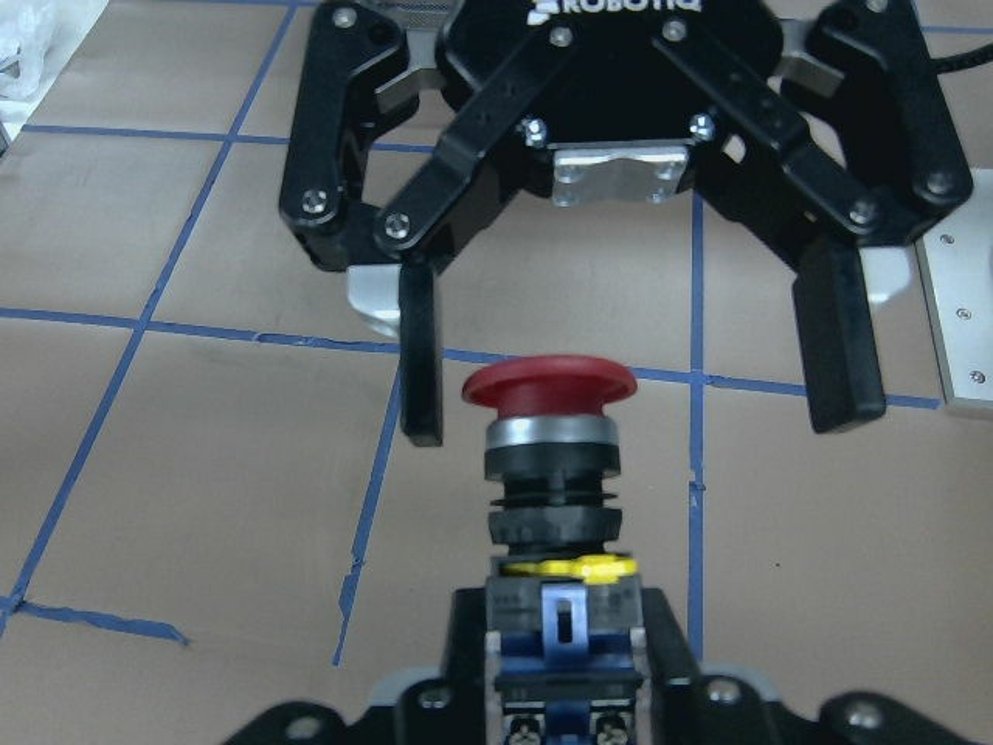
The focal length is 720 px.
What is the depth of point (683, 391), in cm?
57.5
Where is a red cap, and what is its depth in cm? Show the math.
Pixel: (556, 384)
Endpoints: (462, 389), (636, 383)
Apparent size = √((636 - 462)² + (389 - 383)²) = 174 px
True size ≈ 3.6 cm
Depth = focal length · true size / apparent size = 720 · 3.6 / 174 = 14.9 cm
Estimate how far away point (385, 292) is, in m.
0.160
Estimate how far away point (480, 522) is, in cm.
52.8
